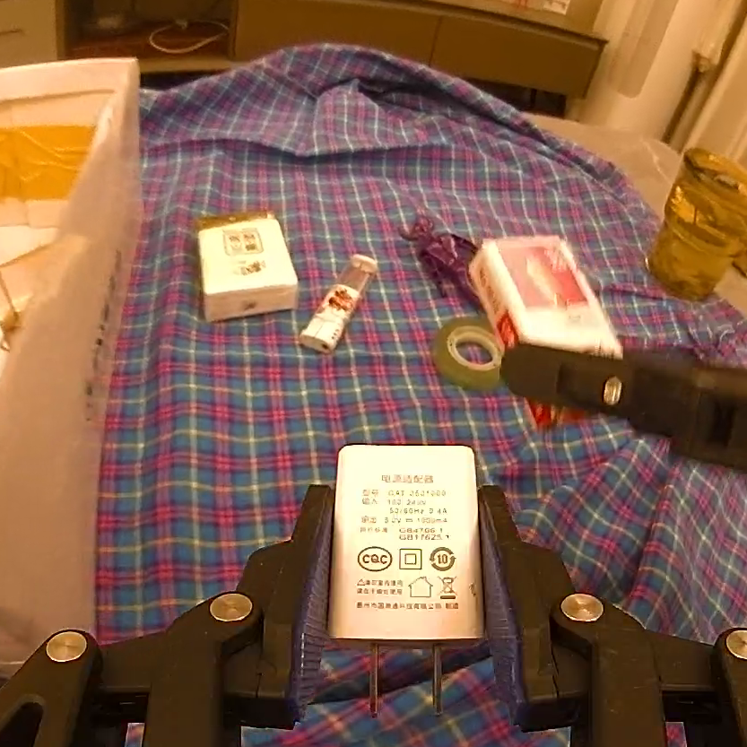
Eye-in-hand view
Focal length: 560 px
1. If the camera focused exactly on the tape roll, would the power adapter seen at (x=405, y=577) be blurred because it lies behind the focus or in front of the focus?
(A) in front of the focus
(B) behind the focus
(A)
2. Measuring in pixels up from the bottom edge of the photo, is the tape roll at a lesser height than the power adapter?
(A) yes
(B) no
(B)
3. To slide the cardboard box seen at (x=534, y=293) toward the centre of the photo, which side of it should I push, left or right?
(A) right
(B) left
(A)
